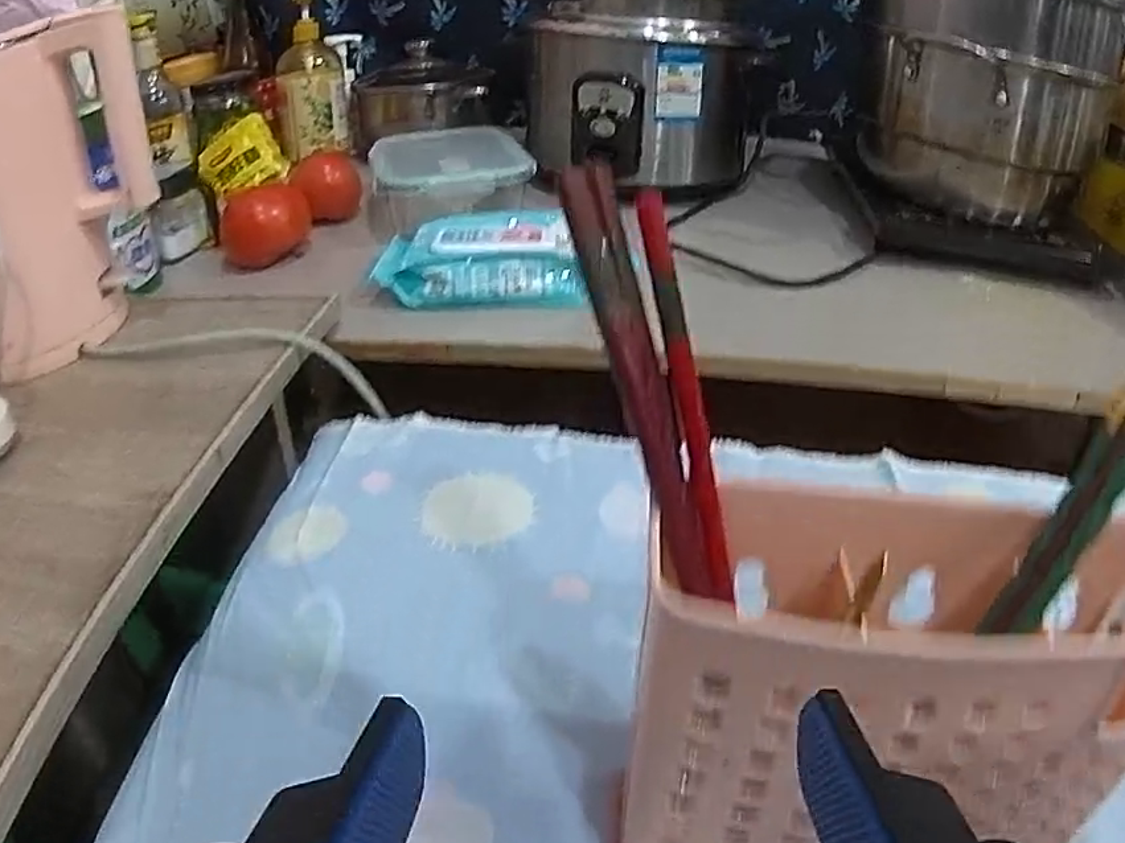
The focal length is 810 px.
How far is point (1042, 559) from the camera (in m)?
0.229
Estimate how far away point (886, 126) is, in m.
0.708
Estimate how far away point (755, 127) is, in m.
1.048
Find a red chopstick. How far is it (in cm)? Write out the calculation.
Position in the image: (681, 366)
Edge pixels: (645, 189), (725, 586)
Size in the image = √((725 - 645)² + (586 - 189)²) = 405 px
True size ≈ 11.4 cm
Depth = focal length · true size / size in the image = 810 · 11.4 / 405 = 22.8 cm
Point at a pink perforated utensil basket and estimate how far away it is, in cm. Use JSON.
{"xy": [1034, 724], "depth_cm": 20.2}
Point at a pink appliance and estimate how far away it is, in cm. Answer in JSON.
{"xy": [27, 122], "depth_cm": 39.0}
